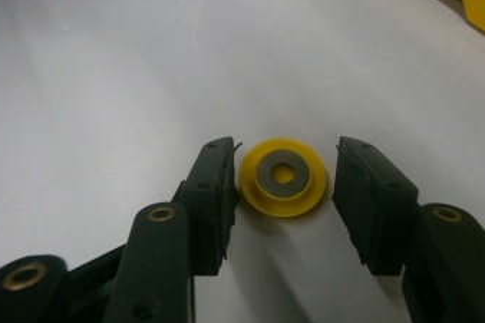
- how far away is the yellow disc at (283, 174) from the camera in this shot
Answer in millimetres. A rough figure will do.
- Approx. 103 millimetres.
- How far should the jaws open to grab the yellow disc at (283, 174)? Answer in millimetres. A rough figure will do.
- Approx. 29 millimetres.
